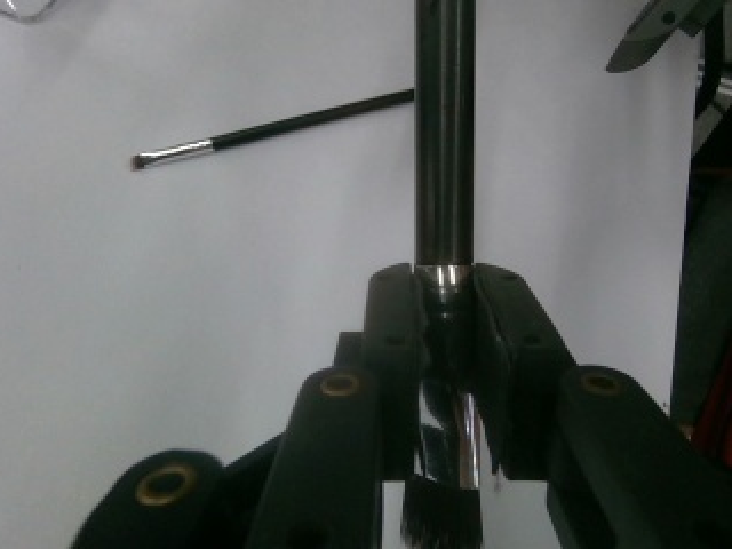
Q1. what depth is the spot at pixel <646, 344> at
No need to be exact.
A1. 21 cm

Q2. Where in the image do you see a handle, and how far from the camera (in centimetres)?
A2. <444, 138>, 8 cm

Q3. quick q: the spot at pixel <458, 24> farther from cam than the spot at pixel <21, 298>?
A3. No

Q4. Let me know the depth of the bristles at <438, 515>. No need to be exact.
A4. 9 cm

